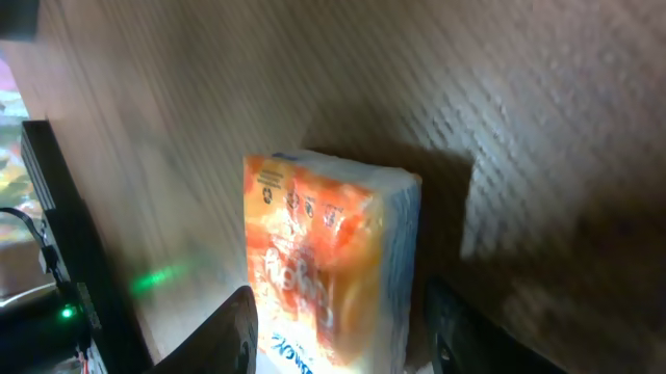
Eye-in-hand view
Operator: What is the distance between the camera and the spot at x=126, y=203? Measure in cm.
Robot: approx. 24.8 cm
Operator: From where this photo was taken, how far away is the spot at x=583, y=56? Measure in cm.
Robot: approx. 6.7 cm
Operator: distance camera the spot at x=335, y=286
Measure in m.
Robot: approx. 0.085 m
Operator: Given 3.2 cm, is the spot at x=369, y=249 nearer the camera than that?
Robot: nope
